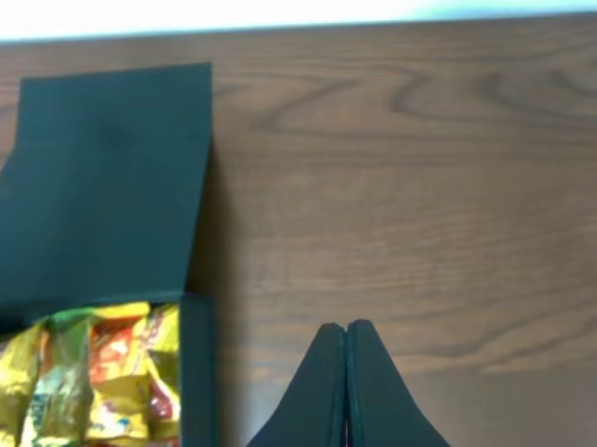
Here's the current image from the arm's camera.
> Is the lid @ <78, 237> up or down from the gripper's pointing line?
down
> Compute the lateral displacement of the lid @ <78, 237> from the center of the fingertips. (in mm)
left 219 millimeters
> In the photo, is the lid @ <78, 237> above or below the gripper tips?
above
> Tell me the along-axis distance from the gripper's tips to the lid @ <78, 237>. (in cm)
approx. 26.1 centimeters
